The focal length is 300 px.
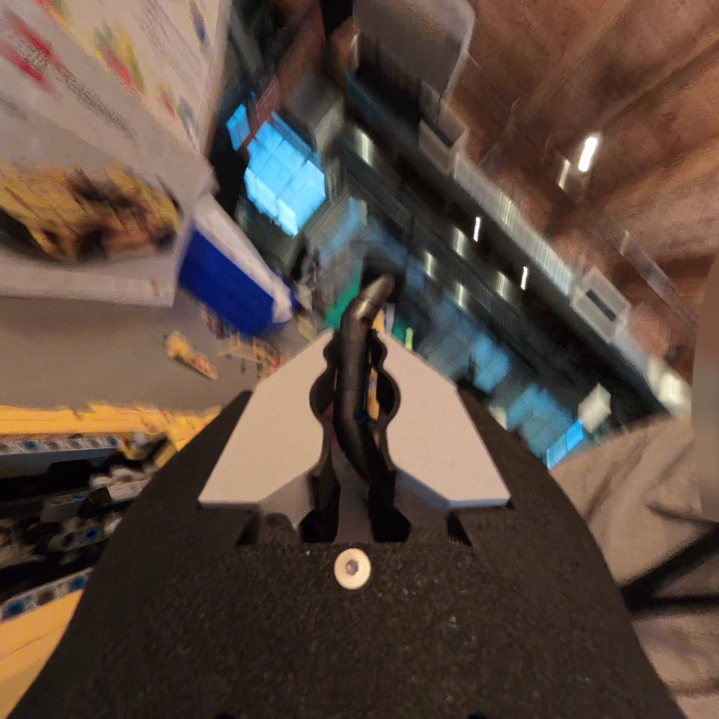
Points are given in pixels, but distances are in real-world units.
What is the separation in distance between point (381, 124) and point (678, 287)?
3.917 m

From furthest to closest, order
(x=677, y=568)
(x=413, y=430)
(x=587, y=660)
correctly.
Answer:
(x=677, y=568), (x=413, y=430), (x=587, y=660)

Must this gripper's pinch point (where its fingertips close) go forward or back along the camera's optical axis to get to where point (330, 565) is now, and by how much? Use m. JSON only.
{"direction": "back", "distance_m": 0.102}

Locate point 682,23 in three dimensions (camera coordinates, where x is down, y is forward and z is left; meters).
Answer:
(-2.048, 1.841, -1.973)

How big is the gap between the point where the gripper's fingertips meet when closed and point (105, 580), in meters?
0.122

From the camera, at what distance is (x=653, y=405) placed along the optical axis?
12.742ft

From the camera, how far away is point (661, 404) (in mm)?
3723

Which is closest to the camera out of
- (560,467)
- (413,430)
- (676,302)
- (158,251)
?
(413,430)

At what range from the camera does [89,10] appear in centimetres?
25.2

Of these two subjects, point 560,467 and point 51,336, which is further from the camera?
point 560,467

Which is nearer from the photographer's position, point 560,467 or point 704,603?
point 704,603

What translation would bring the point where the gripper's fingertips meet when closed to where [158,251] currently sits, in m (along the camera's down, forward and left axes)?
(-0.127, 0.243, 0.263)

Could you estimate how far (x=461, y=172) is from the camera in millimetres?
3332

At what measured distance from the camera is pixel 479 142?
3.825 metres

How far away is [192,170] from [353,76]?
372.0cm

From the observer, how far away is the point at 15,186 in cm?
21.8

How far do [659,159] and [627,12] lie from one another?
4.316ft

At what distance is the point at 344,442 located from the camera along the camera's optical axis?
0.399 feet

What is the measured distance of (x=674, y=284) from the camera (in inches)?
132.91

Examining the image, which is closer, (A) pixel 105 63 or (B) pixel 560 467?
(A) pixel 105 63

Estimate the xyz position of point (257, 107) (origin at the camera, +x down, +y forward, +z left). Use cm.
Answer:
(-365.1, 436.6, 147.7)

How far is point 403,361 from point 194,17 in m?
0.522

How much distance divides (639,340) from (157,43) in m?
5.414

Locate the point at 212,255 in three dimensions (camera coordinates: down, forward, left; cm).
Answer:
(-17.8, 51.9, 25.3)

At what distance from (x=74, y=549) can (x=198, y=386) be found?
0.234 meters

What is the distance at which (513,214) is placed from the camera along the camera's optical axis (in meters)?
3.433

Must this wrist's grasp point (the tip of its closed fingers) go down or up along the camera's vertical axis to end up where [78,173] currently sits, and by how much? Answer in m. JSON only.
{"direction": "up", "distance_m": 0.142}
